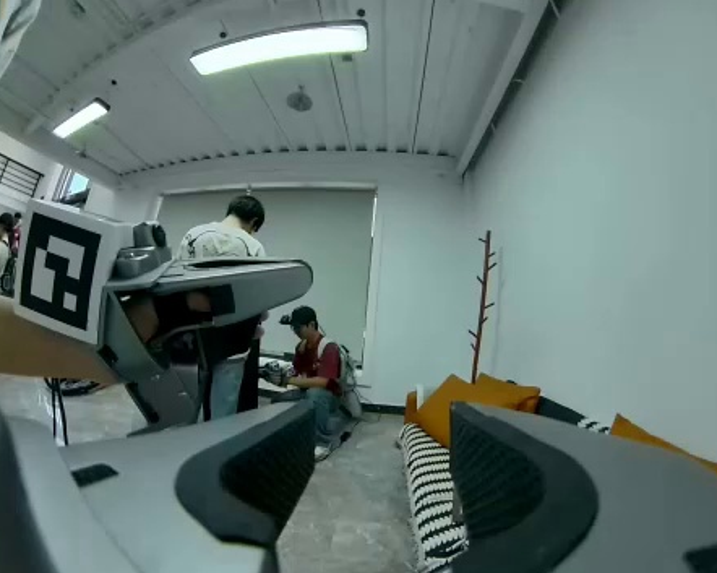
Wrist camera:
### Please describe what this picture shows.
A wide-angle view from a gripper shows a white-walled room with one person standing and another crouching near a large covered window, a second gripper device on the left, and a seat with orange cushions on the right.

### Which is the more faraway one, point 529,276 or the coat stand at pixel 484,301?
coat stand at pixel 484,301

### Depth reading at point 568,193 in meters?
0.95

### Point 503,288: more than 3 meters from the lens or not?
No.

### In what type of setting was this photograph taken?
An indoor room with white walls

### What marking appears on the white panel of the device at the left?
A black-and-white square fiducial marker

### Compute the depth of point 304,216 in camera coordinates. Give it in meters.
2.94

